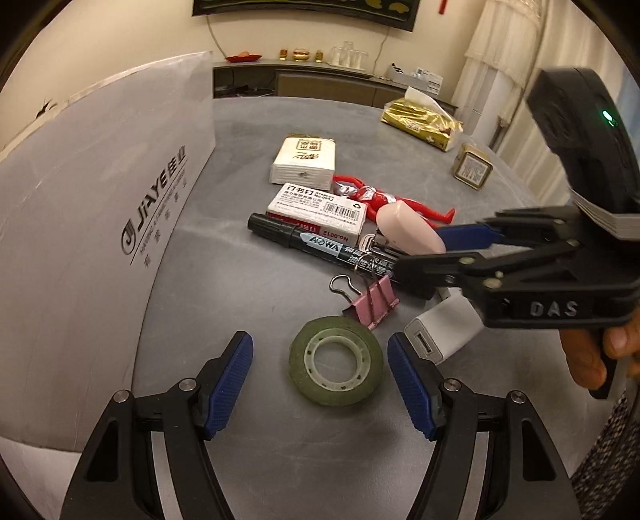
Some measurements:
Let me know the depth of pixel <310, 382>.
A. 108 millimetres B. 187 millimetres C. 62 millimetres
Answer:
A
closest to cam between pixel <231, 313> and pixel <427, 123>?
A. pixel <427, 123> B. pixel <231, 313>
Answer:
B
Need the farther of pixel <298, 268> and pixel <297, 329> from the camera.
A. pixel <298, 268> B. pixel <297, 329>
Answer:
A
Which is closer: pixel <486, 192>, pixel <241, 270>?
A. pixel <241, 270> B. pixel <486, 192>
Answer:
A
